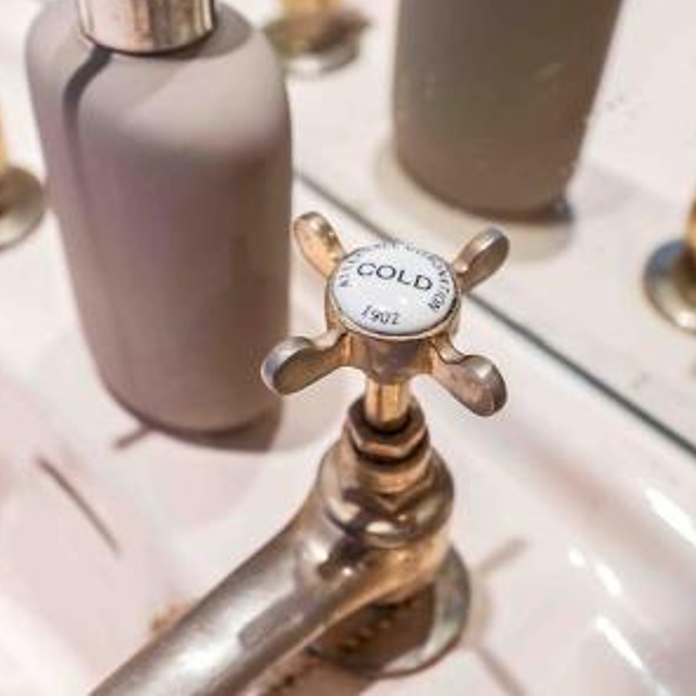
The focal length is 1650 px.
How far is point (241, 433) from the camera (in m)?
0.487
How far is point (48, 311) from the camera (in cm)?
52.6
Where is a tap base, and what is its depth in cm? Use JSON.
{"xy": [403, 628], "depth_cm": 44.1}
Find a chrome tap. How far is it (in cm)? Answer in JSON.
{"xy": [353, 487], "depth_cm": 40.8}
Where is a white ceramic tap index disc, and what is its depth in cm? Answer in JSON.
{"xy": [393, 290], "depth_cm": 36.5}
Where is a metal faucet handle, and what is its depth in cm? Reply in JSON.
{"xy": [391, 316], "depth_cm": 36.1}
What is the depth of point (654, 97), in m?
0.538
